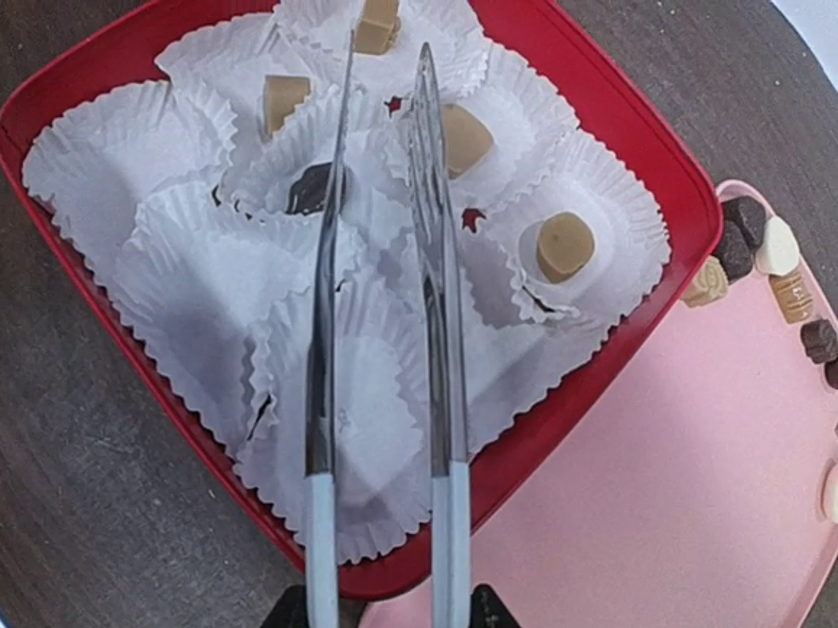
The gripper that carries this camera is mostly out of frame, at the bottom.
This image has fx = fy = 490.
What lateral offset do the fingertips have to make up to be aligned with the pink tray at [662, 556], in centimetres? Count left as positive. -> -12
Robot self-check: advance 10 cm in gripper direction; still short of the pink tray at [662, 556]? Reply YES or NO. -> NO.
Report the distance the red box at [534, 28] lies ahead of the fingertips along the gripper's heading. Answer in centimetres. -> 13
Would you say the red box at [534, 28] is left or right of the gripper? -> right
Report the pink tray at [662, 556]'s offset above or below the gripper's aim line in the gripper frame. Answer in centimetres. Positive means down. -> 7
